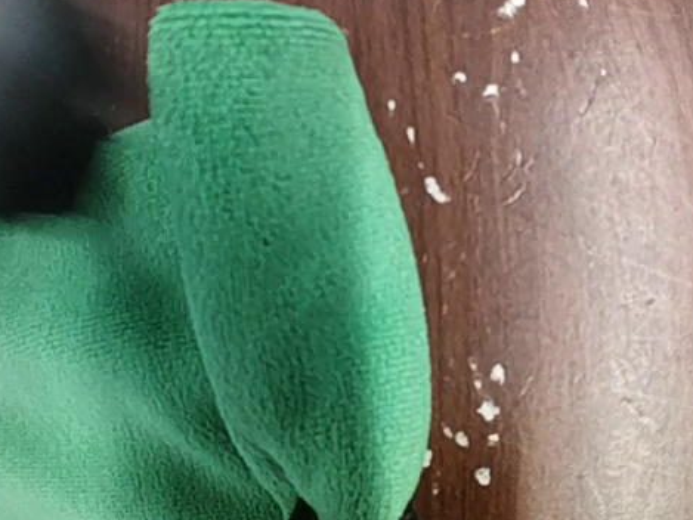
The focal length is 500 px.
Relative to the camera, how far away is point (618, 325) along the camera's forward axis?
0.09 meters

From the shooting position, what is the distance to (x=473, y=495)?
98 mm

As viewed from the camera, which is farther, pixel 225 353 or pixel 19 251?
pixel 19 251

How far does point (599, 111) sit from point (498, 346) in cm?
5.4

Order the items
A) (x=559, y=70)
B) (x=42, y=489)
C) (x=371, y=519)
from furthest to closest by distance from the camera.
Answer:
(x=42, y=489), (x=559, y=70), (x=371, y=519)

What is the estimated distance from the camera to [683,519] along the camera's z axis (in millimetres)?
86

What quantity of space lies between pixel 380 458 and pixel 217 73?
0.07 meters

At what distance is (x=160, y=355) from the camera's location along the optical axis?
0.352 feet

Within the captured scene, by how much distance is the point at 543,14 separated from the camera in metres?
0.10

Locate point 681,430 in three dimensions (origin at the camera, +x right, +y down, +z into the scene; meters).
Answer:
(0.073, 0.037, 0.087)

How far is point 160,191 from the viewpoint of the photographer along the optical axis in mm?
110

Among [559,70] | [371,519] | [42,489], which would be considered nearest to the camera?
[371,519]

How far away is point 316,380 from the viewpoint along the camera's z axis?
81 millimetres

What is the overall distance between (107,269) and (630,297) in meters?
0.12

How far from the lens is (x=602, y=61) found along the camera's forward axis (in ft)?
0.30

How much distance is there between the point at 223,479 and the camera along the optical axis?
10.3 cm

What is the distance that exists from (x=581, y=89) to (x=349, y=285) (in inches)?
2.57

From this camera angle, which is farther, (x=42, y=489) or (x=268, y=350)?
(x=42, y=489)

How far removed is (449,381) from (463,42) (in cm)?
7.3

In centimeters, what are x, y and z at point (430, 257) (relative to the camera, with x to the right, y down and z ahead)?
(1.7, 0.0, 10.2)

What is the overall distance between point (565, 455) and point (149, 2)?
156mm

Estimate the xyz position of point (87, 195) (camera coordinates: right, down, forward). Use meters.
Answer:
(-0.068, -0.017, 0.118)

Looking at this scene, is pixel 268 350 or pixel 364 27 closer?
pixel 268 350
